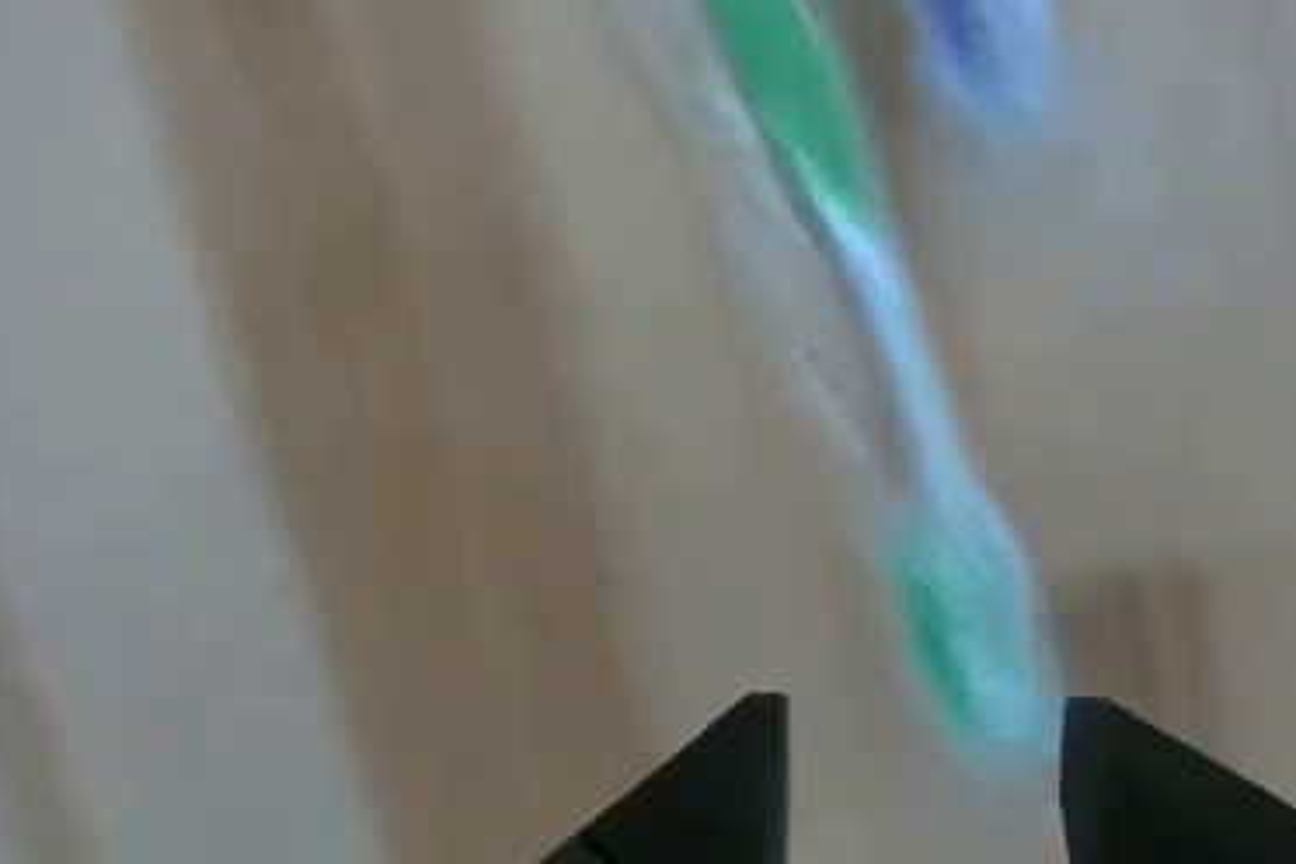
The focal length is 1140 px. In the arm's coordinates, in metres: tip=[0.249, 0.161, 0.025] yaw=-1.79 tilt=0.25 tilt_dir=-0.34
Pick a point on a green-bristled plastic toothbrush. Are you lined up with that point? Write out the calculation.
Green-bristled plastic toothbrush: pixel (952, 562)
Where the gripper would land: (893, 665)
Error right in the picture ≈ 0.007 m
Error up in the picture ≈ 0.013 m
Picture right, in the arm's axes = (cos(yaw), sin(yaw)) = (cos(-1.79), sin(-1.79)) = (-0.217, -0.976)
Picture up, in the arm's axes = (-sin(yaw), cos(yaw)) = (0.976, -0.217)
Move = error right · picture right + error up · picture up = 0.007 · (-0.217, -0.976) + 0.013 · (0.976, -0.217) = (0.011, -0.010) m
New position = tip + move = (0.249, 0.161) + (0.011, -0.010) = (0.260, 0.151) m
Distance to move = √(0.011² + (-0.010)²) = 0.015 m
Lined up (within 0.02 m)? 0.015 < 0.02, so yes
